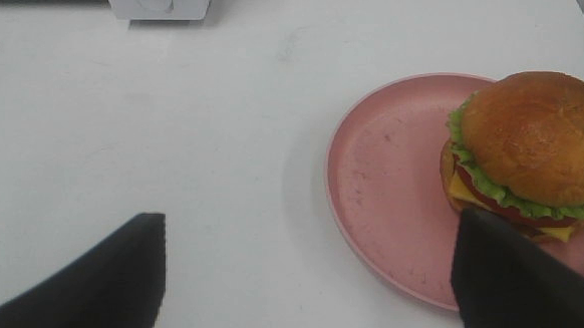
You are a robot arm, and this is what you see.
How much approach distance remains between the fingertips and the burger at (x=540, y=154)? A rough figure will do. 17 centimeters
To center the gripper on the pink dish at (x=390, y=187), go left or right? right
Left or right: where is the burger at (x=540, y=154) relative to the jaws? right
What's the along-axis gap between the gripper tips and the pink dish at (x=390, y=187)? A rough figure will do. 25 centimeters
